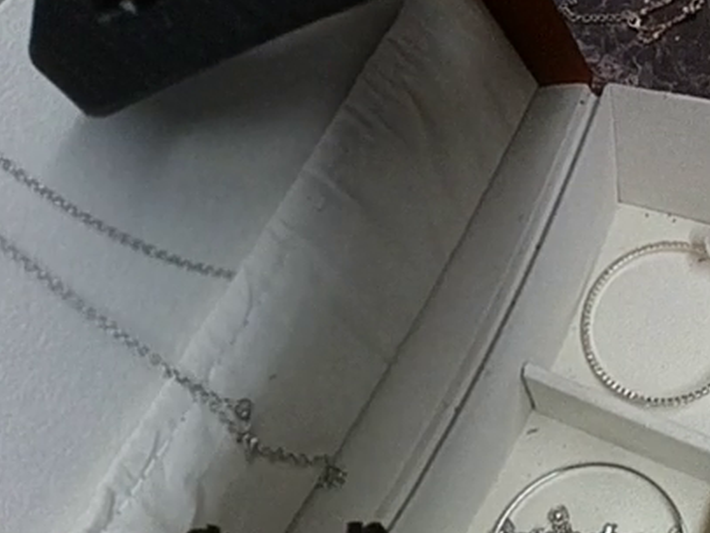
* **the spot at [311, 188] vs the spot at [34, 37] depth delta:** 5.7 cm
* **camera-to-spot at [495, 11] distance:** 16.0 cm
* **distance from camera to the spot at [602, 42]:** 25.6 cm
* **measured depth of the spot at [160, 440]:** 11.0 cm
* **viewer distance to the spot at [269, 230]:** 12.1 cm
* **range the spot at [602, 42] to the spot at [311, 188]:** 20.2 cm
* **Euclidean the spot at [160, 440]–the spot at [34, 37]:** 7.8 cm
